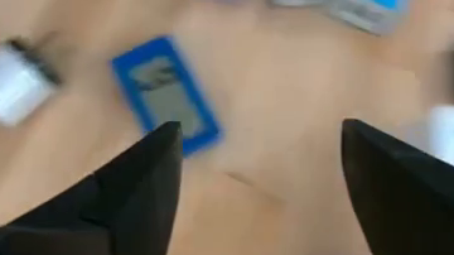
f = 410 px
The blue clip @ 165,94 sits 11.1 centimetres from the gripper's fingertips.
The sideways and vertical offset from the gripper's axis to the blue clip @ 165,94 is 4.4 centimetres left and 2.9 centimetres down.
